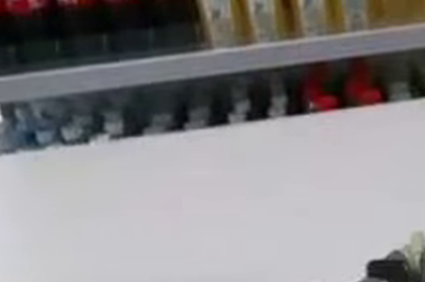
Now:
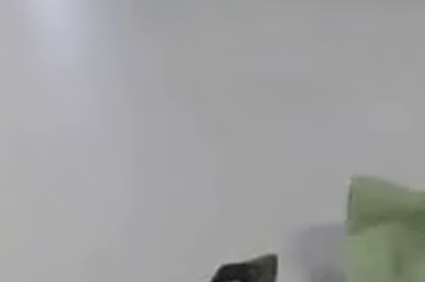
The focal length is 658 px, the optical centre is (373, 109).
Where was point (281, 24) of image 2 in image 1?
[193, 195]
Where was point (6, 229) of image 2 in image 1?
out of view
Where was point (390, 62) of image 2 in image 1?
[326, 227]
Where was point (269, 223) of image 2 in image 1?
out of view
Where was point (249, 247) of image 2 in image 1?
out of view
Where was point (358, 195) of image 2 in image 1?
out of view
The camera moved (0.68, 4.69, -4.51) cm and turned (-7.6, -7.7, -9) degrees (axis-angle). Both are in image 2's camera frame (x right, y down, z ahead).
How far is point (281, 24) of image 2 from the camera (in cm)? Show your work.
Same point in image 1: (193, 195)
Lens distortion: small
Corrected for the turn = (193, 195) rotated by (7.6, 7.7, 9) degrees = (282, 85)
Parallax in y = 85 - 24 = 61 px
Pixels from centre = 85 - 109 = -24 px
Depth = (focal length · move down - pixels from centre · move ahead) / parallax = (658 · 4.69 - (-24) · (-4.51)) / 61 = (3086.02 - 108.24) / 61 = 2977.78 / 61 = 48.8 cm
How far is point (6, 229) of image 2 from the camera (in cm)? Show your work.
Same point in image 1: out of view, so can't triangulate
Depth ≈ 28.4 cm
